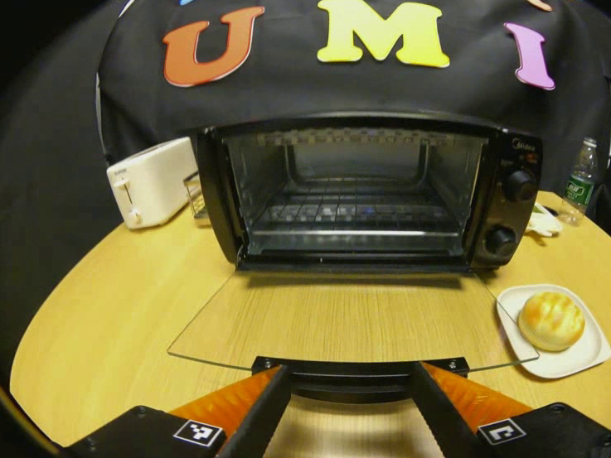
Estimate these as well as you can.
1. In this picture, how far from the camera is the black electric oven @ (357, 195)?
It's roughly 0.371 m from the lens.
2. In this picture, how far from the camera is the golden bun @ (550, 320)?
It's roughly 0.136 m from the lens.
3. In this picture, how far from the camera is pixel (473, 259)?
It's roughly 0.233 m from the lens.
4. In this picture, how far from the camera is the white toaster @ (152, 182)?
It's roughly 0.407 m from the lens.
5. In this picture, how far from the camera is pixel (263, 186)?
It's roughly 0.318 m from the lens.
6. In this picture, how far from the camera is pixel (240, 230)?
It's roughly 0.274 m from the lens.
